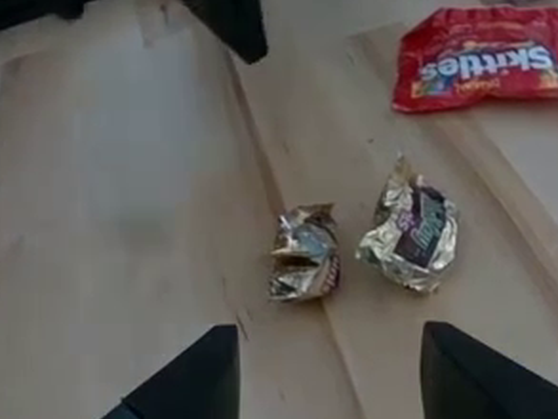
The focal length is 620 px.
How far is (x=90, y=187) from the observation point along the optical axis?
0.296 m

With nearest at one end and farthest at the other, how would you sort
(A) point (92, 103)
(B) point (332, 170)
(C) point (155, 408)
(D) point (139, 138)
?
(C) point (155, 408) < (B) point (332, 170) < (D) point (139, 138) < (A) point (92, 103)

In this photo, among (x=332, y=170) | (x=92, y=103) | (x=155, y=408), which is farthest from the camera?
(x=92, y=103)

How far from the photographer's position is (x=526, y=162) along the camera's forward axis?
258 millimetres

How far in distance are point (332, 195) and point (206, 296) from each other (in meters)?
0.069

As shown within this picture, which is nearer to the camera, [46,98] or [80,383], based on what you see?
[80,383]

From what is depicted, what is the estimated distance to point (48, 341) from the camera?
24.0cm

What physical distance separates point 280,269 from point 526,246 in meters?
0.091

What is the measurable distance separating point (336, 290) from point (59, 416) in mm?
111

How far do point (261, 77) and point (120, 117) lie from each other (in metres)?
0.078

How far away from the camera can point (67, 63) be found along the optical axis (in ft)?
1.227

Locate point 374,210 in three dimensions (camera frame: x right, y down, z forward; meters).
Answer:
(0.039, 0.001, 0.255)

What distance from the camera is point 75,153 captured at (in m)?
0.315

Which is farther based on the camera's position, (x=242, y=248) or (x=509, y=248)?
(x=242, y=248)

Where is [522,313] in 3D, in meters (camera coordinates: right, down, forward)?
(0.083, 0.036, 0.213)

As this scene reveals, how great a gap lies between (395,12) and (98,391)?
251 mm

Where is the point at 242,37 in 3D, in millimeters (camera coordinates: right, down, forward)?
(-16, -76, 276)

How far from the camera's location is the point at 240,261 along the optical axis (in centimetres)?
24.9

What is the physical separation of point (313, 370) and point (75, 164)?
0.554 feet

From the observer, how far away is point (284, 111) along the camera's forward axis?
307 millimetres

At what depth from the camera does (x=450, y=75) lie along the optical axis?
0.291 metres

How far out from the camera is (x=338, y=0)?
0.365 metres

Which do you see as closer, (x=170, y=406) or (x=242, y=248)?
(x=170, y=406)
